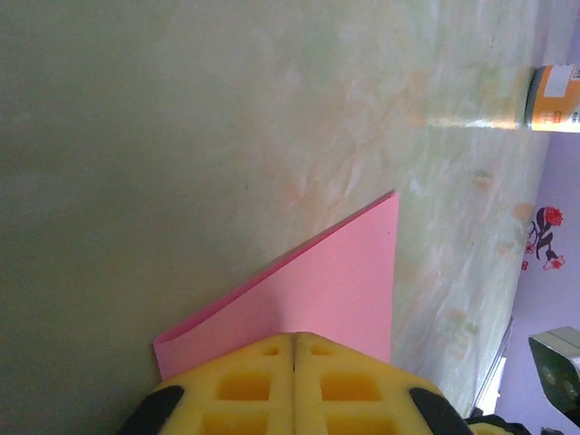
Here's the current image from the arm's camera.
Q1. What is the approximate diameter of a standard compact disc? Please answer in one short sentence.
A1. A standard compact disc is about 12 centimetres in diameter.

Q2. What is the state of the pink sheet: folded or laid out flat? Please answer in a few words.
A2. It is folded.

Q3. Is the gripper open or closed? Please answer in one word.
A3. Closed

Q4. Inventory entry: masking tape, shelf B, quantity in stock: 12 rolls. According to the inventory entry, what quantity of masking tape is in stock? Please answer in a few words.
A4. 12 rolls

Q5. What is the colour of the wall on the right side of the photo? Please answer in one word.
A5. Purple

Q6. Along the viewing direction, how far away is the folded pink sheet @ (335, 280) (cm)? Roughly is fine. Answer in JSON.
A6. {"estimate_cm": 11}

